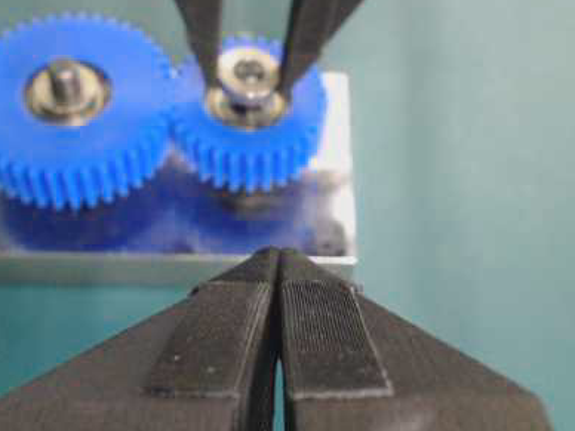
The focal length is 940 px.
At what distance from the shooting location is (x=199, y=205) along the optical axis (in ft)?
1.288

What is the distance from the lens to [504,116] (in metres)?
0.450

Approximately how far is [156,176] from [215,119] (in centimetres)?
5.1

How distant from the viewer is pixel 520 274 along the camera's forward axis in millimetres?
400

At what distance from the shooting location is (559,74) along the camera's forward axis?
466mm

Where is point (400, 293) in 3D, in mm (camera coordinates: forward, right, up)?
(393, 47, -33)

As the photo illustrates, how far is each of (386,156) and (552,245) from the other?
0.084 meters

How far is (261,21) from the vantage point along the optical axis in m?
0.480

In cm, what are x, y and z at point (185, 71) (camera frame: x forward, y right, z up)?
(37.5, -4.0, 5.7)

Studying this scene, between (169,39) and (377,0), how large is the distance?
4.32 inches

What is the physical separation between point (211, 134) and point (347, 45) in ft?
0.463

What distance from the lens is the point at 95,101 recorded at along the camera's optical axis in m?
0.362

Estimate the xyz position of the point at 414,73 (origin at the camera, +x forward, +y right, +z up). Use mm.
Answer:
(463, 62, 70)

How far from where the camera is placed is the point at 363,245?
40.6cm

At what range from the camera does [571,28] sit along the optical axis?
1.590ft

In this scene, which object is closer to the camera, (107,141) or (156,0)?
(107,141)

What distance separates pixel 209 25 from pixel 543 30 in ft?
0.790

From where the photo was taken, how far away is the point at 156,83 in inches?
14.51

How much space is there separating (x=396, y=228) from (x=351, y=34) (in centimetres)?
11.8
